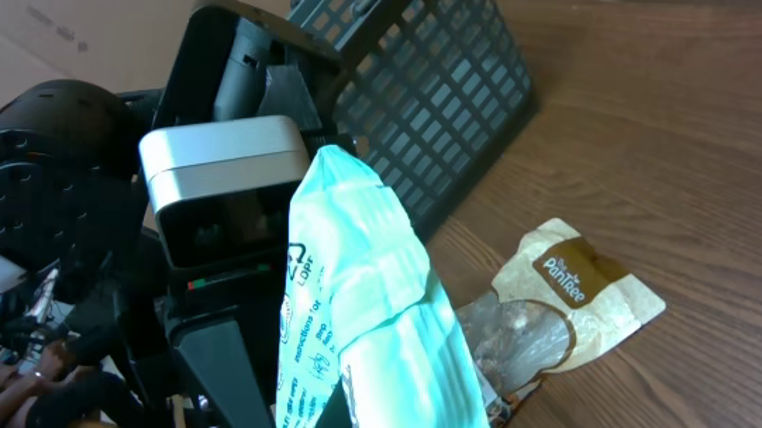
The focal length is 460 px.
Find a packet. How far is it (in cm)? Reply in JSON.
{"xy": [565, 303], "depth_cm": 42.8}
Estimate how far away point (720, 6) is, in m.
0.51
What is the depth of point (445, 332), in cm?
7.2
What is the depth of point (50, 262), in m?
0.20
